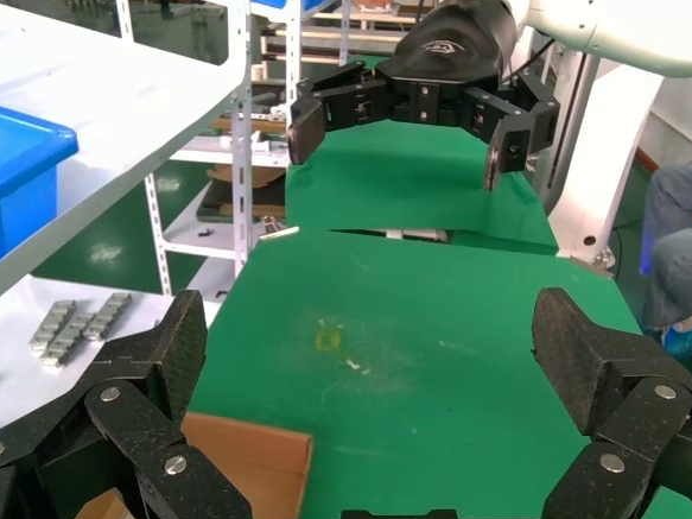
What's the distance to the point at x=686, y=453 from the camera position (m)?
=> The camera is 0.10 metres from the point at x=686, y=453.
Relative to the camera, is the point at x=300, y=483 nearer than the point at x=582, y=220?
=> Yes.
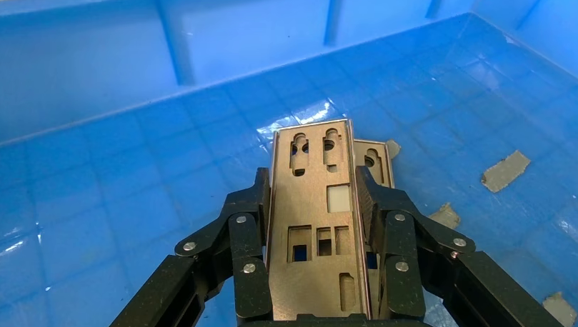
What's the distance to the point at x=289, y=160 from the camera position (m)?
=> The camera is 0.17 metres from the point at x=289, y=160.
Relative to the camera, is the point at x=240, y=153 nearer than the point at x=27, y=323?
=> No.
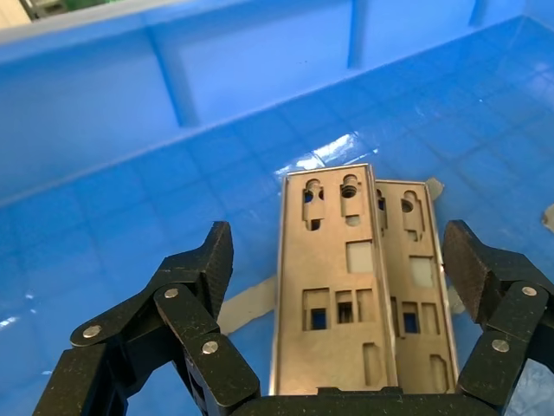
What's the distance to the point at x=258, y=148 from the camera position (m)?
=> The camera is 0.23 metres from the point at x=258, y=148.
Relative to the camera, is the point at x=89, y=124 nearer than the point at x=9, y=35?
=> No.
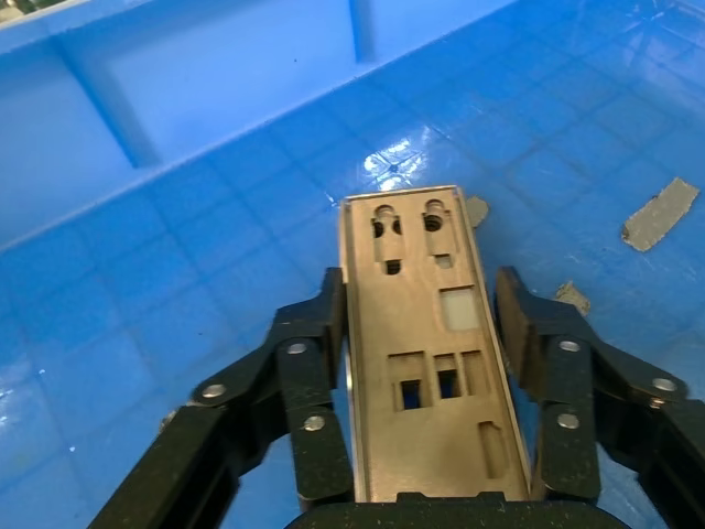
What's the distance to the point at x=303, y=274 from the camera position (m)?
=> The camera is 0.19 metres from the point at x=303, y=274.
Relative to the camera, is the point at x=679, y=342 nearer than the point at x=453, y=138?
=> Yes.
